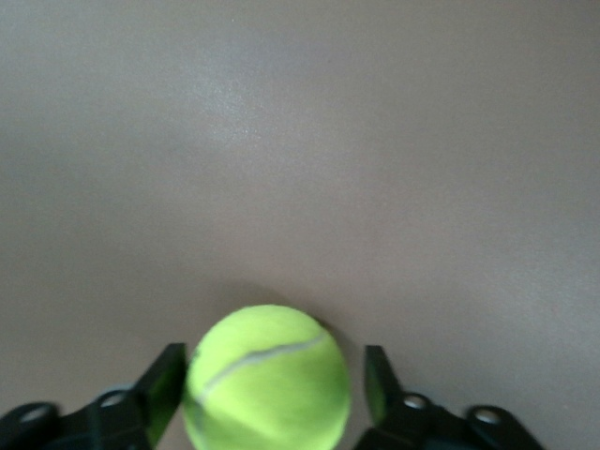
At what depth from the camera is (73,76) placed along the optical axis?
191 millimetres

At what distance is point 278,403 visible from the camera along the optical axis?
12.6 cm

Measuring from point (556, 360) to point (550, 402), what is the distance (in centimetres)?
2.0

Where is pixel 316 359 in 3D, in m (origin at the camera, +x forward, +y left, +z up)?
(0.139, -0.005, -0.051)

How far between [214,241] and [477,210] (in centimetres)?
13.1

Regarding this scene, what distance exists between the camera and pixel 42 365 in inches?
7.62

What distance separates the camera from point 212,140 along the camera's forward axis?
0.185 metres

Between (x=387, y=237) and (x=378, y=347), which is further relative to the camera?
(x=387, y=237)

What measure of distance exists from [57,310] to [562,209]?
26.1cm

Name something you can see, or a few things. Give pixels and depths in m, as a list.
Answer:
- ball (269,376): 0.128 m

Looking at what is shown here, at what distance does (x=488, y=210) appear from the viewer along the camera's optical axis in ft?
0.570

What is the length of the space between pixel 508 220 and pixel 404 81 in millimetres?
84

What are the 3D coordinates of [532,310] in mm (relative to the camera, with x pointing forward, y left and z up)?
(172, -110, -40)

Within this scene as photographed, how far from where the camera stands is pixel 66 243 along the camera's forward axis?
19.2cm

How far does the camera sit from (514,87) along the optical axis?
0.565 ft

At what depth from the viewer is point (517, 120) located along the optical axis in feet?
0.565

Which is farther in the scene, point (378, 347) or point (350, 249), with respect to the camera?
point (350, 249)
